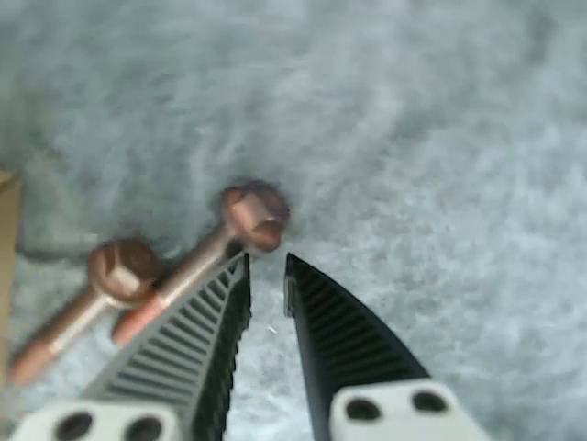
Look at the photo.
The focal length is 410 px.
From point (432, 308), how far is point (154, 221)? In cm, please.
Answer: Approximately 9.2 centimetres
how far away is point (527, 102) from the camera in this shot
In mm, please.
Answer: Approximately 106 millimetres
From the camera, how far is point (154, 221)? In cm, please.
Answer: Approximately 12.4 centimetres
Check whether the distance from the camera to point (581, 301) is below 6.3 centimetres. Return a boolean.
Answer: False
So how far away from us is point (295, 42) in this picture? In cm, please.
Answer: Approximately 10.2 centimetres
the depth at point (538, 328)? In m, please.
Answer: Approximately 0.139 metres
